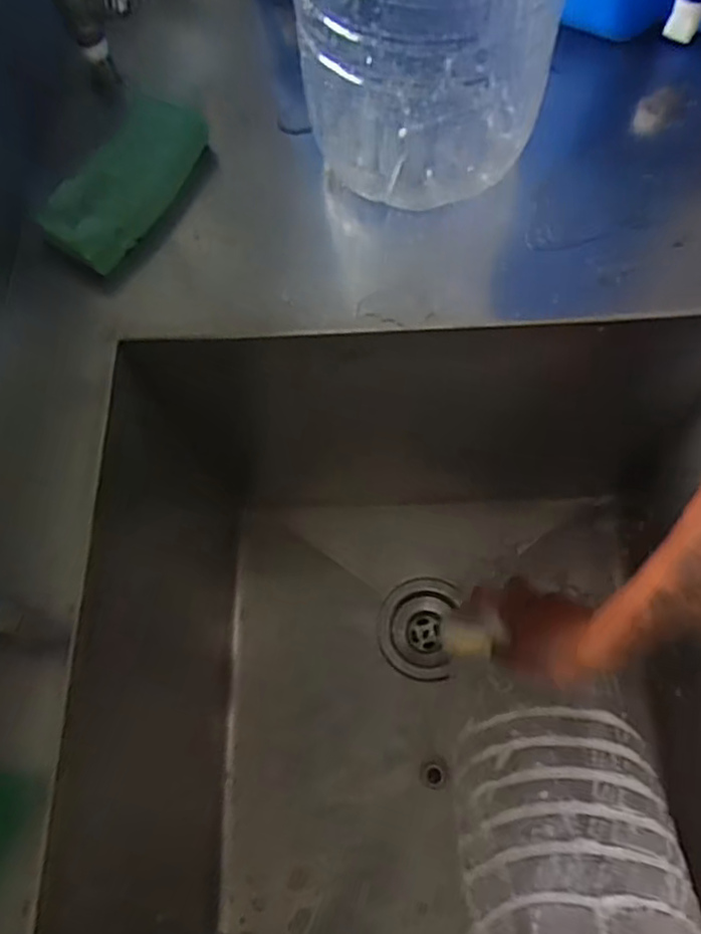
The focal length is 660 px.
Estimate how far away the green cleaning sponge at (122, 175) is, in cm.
51.2
